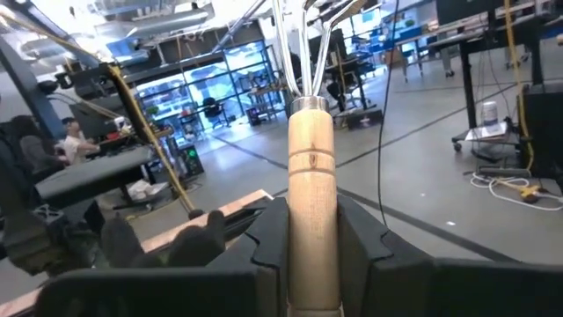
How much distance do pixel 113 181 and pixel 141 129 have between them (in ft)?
1.57

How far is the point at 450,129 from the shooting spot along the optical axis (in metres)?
3.11

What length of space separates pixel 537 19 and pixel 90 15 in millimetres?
5727

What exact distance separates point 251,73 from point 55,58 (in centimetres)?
335.6

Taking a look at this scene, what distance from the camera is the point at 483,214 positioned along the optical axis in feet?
5.50

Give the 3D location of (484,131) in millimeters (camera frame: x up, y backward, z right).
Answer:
(242, -2383, 1732)

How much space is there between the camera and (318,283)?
8.4 cm

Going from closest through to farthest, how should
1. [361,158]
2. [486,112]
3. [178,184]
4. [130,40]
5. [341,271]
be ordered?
[341,271] → [178,184] → [486,112] → [361,158] → [130,40]

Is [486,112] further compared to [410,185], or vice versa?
[486,112]

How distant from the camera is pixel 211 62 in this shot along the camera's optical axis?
19.307ft

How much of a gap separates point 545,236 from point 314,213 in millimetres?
1876

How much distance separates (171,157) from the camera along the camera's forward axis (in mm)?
4278

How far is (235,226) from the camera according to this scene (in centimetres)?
57.1

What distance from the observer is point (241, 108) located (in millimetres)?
6125

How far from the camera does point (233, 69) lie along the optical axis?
234.63 inches

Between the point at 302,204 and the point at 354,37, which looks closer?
the point at 302,204

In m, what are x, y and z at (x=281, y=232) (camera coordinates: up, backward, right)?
(-0.019, -0.075, 0.001)

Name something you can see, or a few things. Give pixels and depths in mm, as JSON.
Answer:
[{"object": "mini rake", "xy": [313, 176], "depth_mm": 94}]
